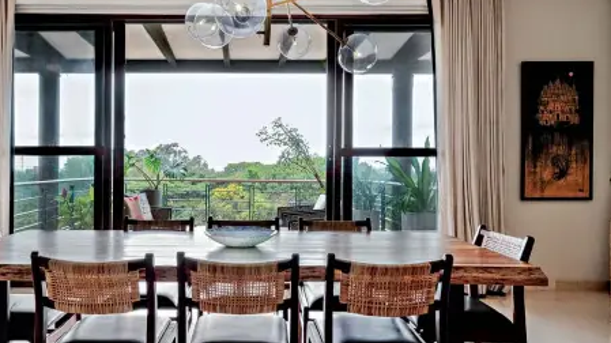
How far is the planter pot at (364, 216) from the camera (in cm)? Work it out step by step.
Edge pixels: (352, 216), (380, 216)
Real span ≈ 25.1 cm
Apparent span = 380 − 352 = 28 px
Focal length ≈ 510 px
Distance = focal length × real span ÷ apparent span = 510 × 25.1 ÷ 28 = 457.2 cm
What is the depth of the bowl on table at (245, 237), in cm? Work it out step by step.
Edge pixels: (205, 232), (277, 232)
Real span ≈ 31.9 cm
Apparent span = 277 − 205 = 72 px
Distance = focal length × real span ÷ apparent span = 510 × 31.9 ÷ 72 = 226.0 cm
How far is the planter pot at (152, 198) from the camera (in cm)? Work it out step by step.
Edge pixels: (140, 192), (160, 192)
Real span ≈ 28.2 cm
Apparent span = 160 − 140 = 20 px
Distance = focal length × real span ÷ apparent span = 510 × 28.2 ÷ 20 = 719.1 cm
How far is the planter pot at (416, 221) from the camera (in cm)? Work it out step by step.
Edge pixels: (401, 221), (436, 221)
Real span ≈ 32.2 cm
Apparent span = 436 − 401 = 35 px
Distance = focal length × real span ÷ apparent span = 510 × 32.2 ÷ 35 = 469.2 cm
